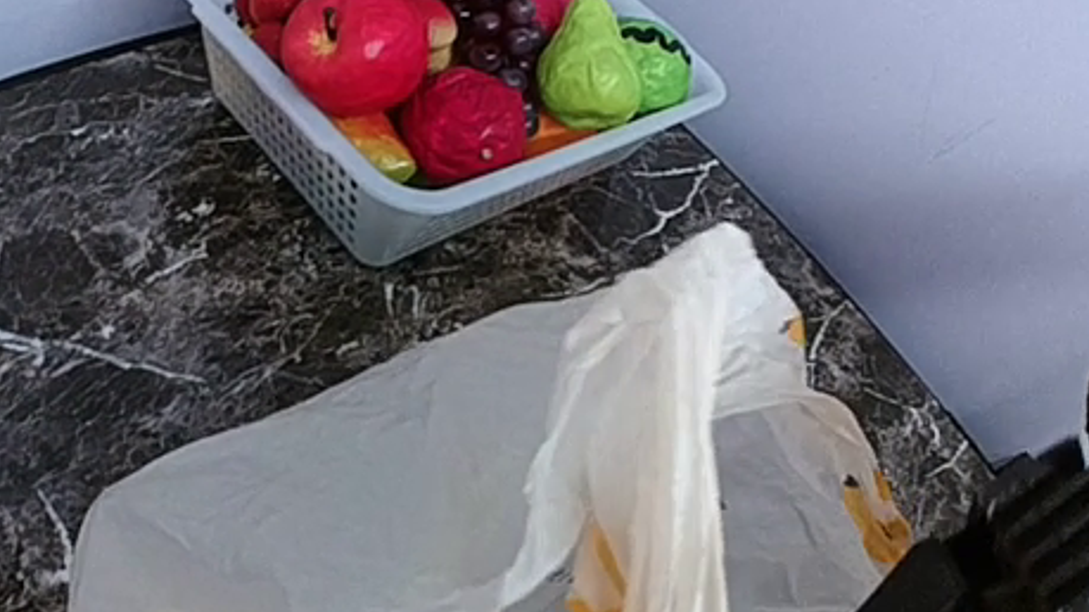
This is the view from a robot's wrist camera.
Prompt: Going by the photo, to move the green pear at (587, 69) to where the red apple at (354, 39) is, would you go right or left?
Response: Left.

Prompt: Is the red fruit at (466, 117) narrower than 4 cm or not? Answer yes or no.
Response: No.

